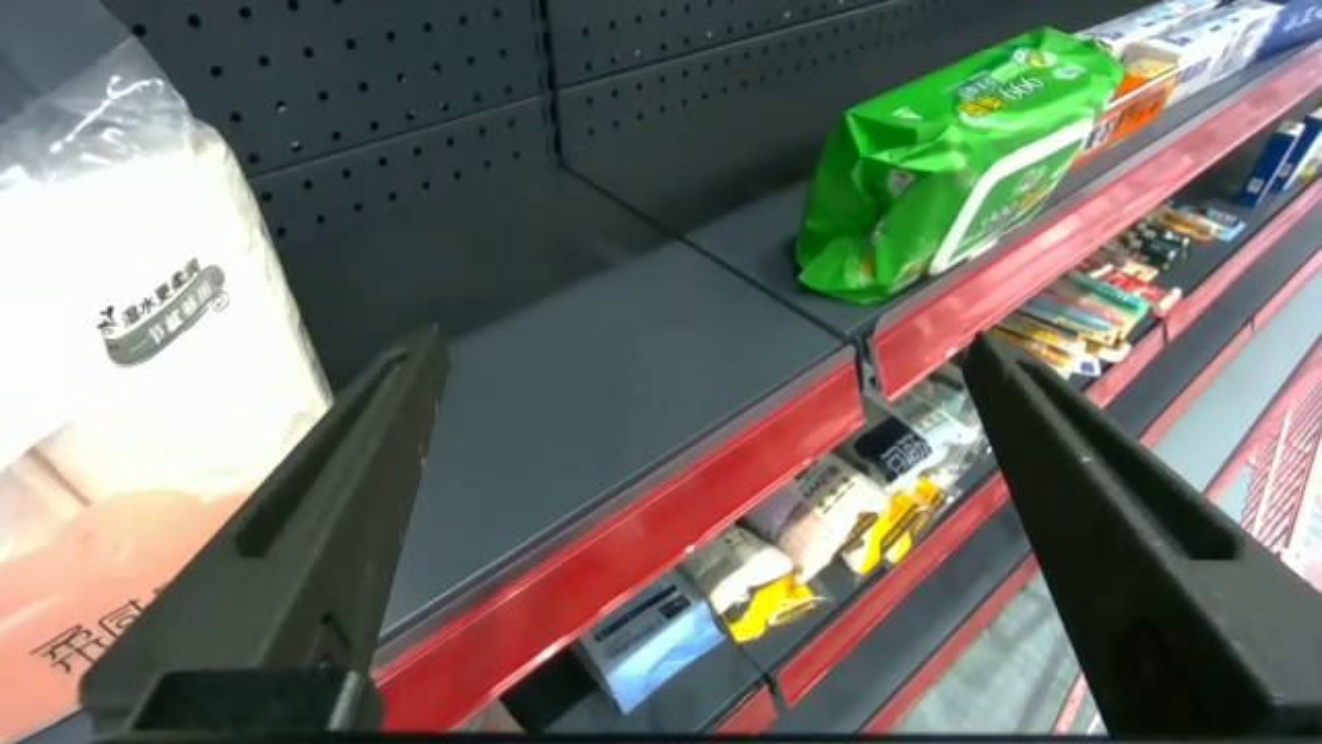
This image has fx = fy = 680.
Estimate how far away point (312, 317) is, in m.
0.41
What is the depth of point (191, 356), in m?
0.21
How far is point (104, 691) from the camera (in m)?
0.06
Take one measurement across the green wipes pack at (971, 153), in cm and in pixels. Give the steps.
Actual span ≈ 20.9 cm
Edges: (796, 238), (1120, 82)
Apparent span = √((1120 - 796)² + (238 - 82)²) = 360 px
